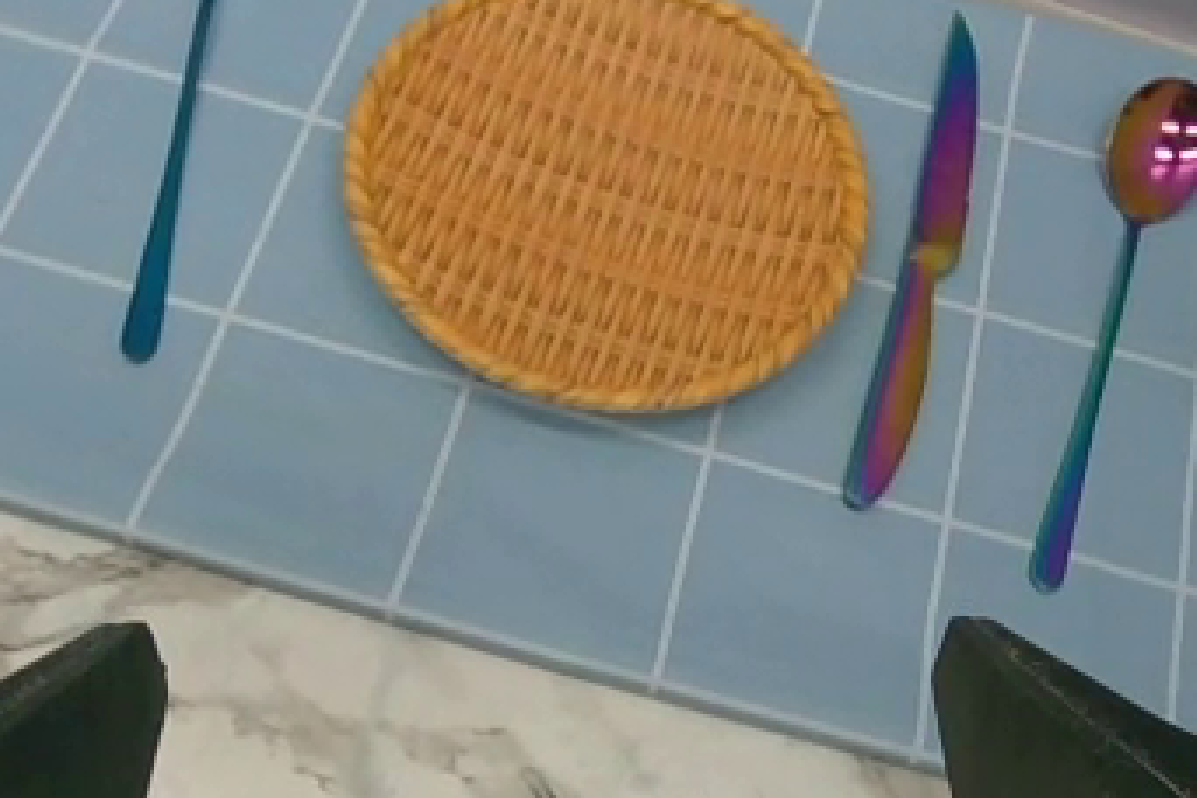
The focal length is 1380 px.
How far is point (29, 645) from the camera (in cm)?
40.3
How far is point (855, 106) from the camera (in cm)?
51.6
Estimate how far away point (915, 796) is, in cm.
41.9
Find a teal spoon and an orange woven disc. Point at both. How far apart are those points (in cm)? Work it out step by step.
Teal spoon: at (1167, 124), depth: about 50.0 cm
Orange woven disc: at (607, 183), depth: about 47.9 cm
Difference in the image plane: about 20.7 cm
Depth difference = 50.0 - 47.9 = 2.1 cm
Straight-line distance = sqrt(difference in the image plane^2 + depth difference^2) = sqrt(20.7^2 + 2.1^2) = 20.8 cm
